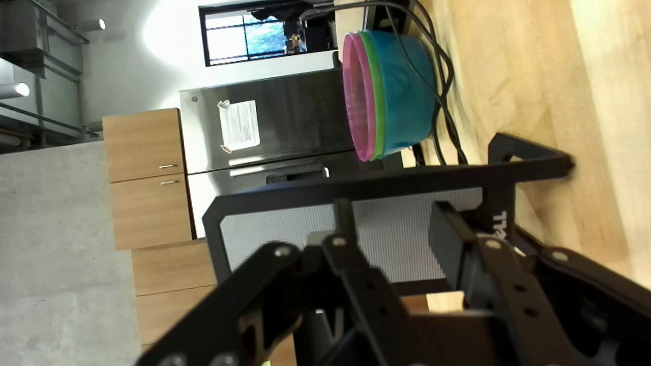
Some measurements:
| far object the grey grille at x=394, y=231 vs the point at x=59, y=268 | the point at x=59, y=268 |
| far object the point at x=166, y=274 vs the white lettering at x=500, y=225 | the point at x=166, y=274 |
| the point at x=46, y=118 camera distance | 368.4 cm |
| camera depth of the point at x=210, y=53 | 421.5 cm |
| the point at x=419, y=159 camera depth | 37.7 cm |
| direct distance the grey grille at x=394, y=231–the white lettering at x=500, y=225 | 4.7 cm |
